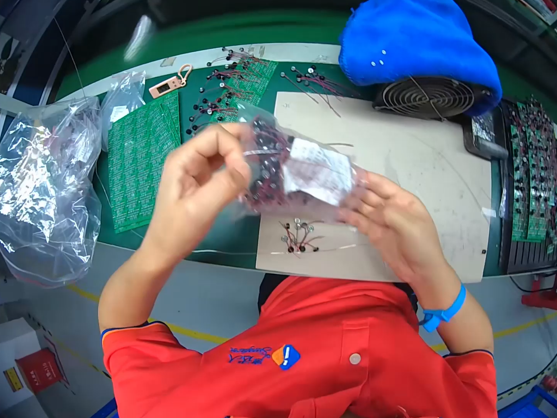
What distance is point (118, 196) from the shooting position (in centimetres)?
31.7

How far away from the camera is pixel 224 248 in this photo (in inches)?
12.44

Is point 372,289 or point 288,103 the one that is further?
point 372,289

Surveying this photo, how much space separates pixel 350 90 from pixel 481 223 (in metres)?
0.28

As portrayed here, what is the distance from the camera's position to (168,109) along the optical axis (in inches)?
12.08

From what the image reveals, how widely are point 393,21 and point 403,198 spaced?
0.18 meters

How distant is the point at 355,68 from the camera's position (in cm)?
19.1

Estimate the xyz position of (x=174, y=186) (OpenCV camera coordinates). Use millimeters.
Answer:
(-70, -16, 147)

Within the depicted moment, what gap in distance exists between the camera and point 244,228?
32.0 centimetres

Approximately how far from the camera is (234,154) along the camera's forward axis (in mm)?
167

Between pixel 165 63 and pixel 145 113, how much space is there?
0.11m

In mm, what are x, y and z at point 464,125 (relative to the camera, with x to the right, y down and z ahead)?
(279, -130, 257)

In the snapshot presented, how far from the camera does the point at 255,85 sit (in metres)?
0.30

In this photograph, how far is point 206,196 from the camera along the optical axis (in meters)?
0.14

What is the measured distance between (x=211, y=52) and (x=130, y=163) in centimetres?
21.9

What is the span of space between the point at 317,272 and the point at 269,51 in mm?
326

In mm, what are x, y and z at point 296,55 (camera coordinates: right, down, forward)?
(25, -229, 298)

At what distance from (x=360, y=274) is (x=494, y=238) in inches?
9.43

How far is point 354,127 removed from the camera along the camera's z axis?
28.3 cm

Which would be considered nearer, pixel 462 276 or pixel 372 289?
pixel 462 276
